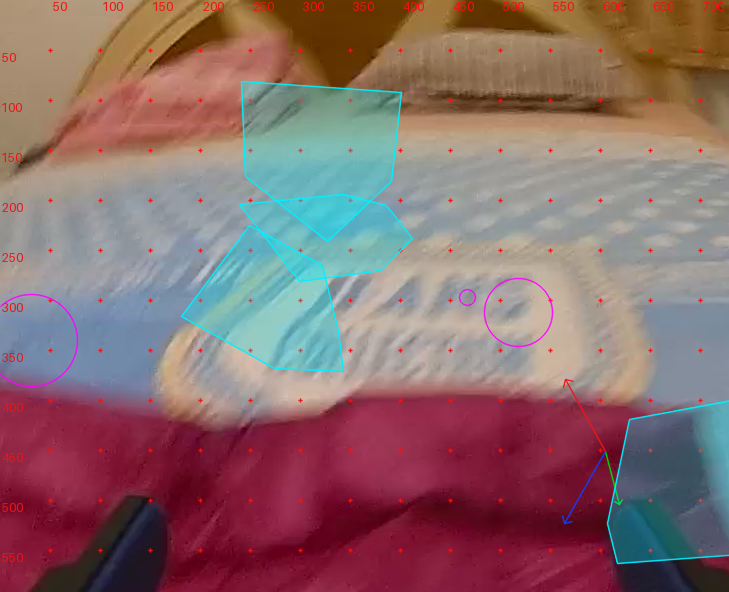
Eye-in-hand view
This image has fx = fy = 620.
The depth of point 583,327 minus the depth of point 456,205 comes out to -26.5 centimetres.
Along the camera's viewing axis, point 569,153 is 91.0 centimetres out.
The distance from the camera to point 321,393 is 37.8 centimetres.
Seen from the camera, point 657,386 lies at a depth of 35.3 centimetres.
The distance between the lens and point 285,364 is 41.1 centimetres.
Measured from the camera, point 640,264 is 52.1 centimetres away.
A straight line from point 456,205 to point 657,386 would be 38.0 centimetres long.
